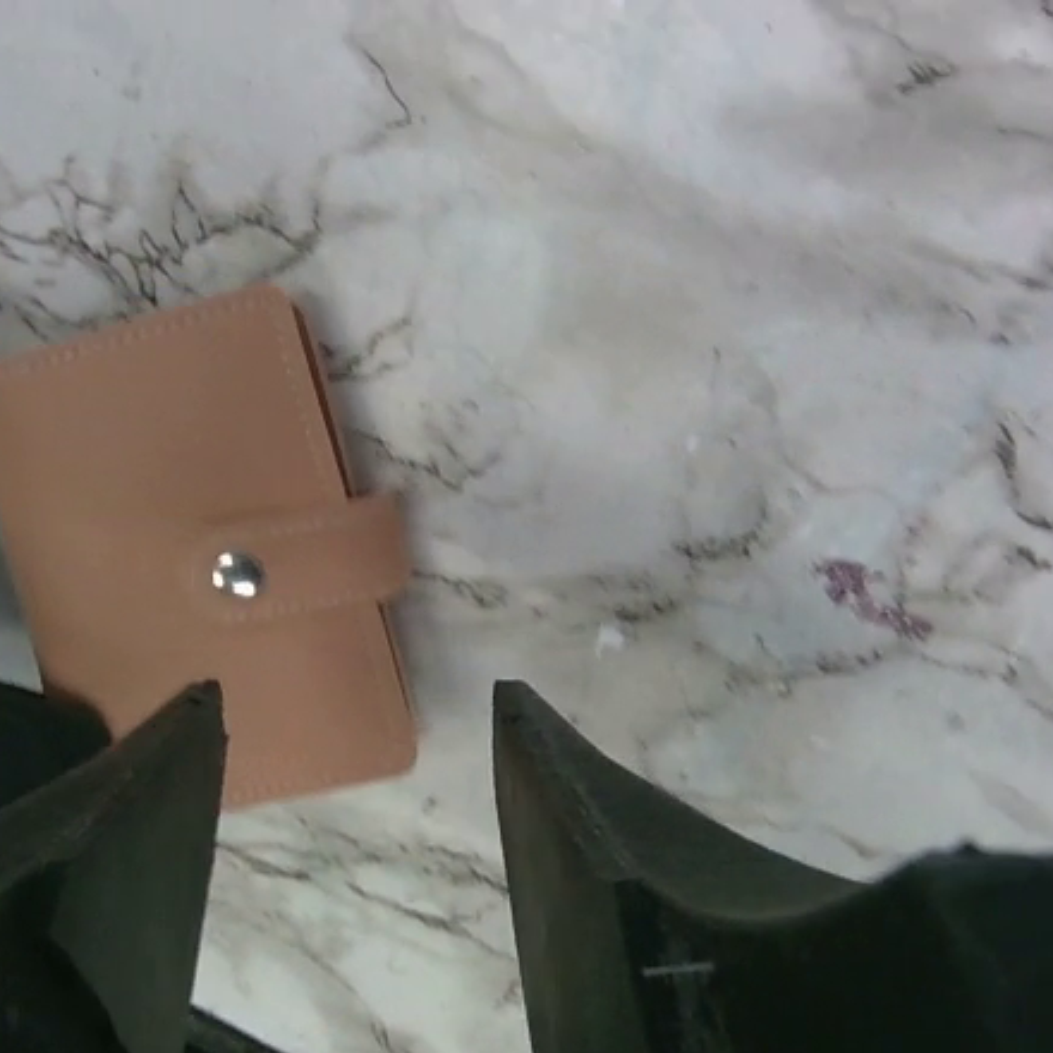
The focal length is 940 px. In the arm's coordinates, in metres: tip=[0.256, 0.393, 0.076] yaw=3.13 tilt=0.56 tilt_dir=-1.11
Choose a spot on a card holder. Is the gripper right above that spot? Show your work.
Card holder: pixel (183, 539)
Going straight down, the gripper lands at: (443, 570)
Offset right in the image ≈ -0.048 m
Offset up in the image ≈ 0.011 m
Image right, in the arm's axes = (cos(yaw), sin(yaw)) = (cos(3.13), sin(3.13)) = (-1.000, 0.012)
Image up, in the arm's axes = (-sin(yaw), cos(yaw)) = (-0.012, -1.000)
Move = offset right · image right + offset up · image up = -0.048 · (-1.000, 0.012) + 0.011 · (-0.012, -1.000) = (0.048, -0.012) m
New position = tip + move = (0.256, 0.393) + (0.048, -0.012) = (0.304, 0.381) m
Length of the move = √(0.048² + (-0.012)²) = 0.049 m
Lined up (within 0.02 m)? 0.049 ≥ 0.02, so no
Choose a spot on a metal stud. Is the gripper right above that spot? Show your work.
Metal stud: pixel (238, 573)
Going straight down, the gripper lands at: (443, 570)
Offset right in the image ≈ -0.036 m
Offset up in the image ≈ 0.007 m
Image right, in the arm's axes = (cos(yaw), sin(yaw)) = (cos(3.13), sin(3.13)) = (-1.000, 0.012)
Image up, in the arm's axes = (-sin(yaw), cos(yaw)) = (-0.012, -1.000)
Move = offset right · image right + offset up · image up = -0.036 · (-1.000, 0.012) + 0.007 · (-0.012, -1.000) = (0.036, -0.007) m
New position = tip + move = (0.256, 0.393) + (0.036, -0.007) = (0.292, 0.386) m
Length of the move = √(0.036² + (-0.007)²) = 0.037 m
Lined up (within 0.02 m)? 0.037 ≥ 0.02, so no
